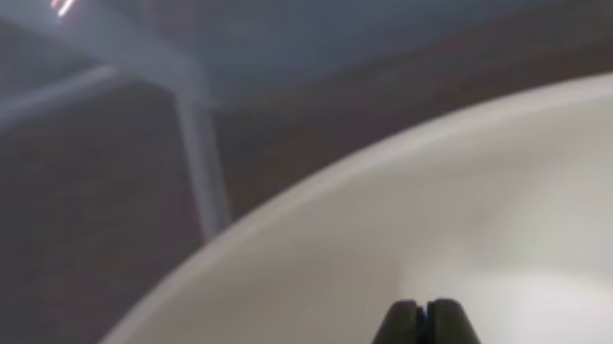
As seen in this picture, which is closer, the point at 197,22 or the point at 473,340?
the point at 473,340

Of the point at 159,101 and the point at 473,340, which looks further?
the point at 159,101

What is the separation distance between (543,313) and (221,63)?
8.6cm

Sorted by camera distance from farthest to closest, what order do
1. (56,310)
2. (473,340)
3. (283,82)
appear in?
1. (56,310)
2. (283,82)
3. (473,340)

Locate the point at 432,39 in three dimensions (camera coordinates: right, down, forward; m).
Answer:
(0.025, -0.026, 0.135)

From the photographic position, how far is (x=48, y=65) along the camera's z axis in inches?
6.88

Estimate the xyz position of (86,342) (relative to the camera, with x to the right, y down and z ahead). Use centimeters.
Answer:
(-4.6, 3.6, 16.6)

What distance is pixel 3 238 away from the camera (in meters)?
0.177

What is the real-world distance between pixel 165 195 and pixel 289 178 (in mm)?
30

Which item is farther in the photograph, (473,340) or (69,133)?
(69,133)

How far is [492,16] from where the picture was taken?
0.130 metres

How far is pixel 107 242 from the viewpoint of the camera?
16.5 centimetres

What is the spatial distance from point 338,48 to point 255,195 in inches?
1.38

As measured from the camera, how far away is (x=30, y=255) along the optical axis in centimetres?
17.3

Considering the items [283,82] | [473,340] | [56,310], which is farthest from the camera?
[56,310]

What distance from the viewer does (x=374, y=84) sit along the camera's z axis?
140 mm

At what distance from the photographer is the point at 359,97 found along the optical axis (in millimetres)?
141

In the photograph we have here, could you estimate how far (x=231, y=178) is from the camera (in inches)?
6.00

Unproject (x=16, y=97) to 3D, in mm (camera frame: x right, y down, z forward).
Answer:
(-68, -18, 178)

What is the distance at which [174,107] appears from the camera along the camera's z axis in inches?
6.28

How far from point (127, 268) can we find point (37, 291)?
2.4 centimetres

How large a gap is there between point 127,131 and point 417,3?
7.2cm
